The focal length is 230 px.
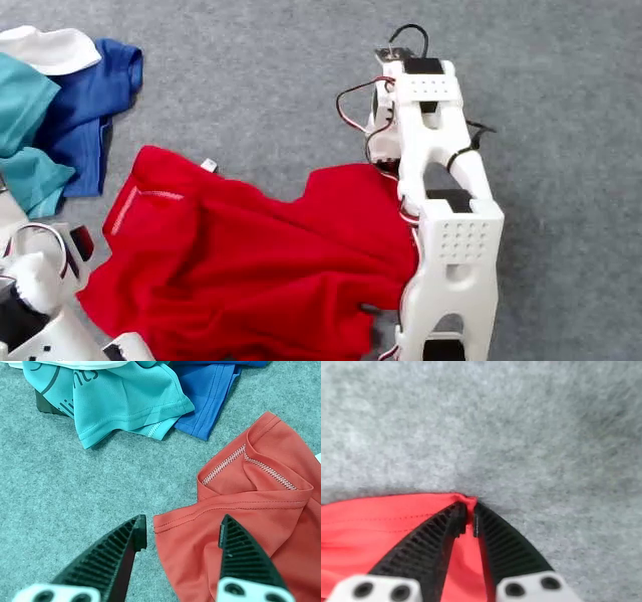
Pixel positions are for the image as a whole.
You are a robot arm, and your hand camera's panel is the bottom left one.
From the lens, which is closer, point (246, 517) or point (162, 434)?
point (246, 517)

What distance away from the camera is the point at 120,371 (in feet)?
0.71

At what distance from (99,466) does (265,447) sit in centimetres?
18.1

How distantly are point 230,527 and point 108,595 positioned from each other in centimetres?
6.7

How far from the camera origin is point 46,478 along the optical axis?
0.884 feet

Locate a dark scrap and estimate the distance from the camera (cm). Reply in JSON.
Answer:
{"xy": [45, 403], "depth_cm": 26.1}

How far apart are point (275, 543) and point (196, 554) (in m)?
0.07

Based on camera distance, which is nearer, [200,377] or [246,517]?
[246,517]

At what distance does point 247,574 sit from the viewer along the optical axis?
0.08 metres

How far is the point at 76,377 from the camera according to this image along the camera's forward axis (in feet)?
0.71

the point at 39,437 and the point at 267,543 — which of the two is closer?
the point at 267,543

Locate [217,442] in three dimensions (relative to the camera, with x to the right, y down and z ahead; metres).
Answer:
(0.070, -0.042, 0.258)

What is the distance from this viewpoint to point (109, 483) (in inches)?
10.31

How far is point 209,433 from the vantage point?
0.26m

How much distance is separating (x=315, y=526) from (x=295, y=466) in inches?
2.27

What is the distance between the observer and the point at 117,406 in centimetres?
24.1

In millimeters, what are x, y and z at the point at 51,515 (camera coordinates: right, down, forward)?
(-119, 41, 262)

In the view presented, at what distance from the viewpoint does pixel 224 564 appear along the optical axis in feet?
0.29
